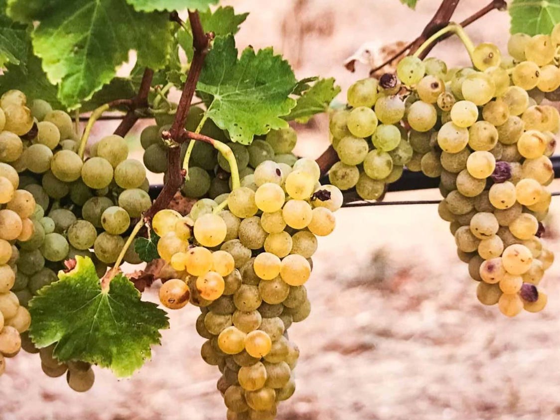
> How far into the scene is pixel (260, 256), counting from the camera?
17.0 in
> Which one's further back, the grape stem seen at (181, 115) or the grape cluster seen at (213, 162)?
the grape cluster
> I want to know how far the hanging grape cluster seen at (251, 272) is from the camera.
17.2 in
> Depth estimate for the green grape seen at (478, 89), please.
18.1 in
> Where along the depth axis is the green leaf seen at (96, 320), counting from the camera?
17.4 in
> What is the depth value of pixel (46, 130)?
18.2 in
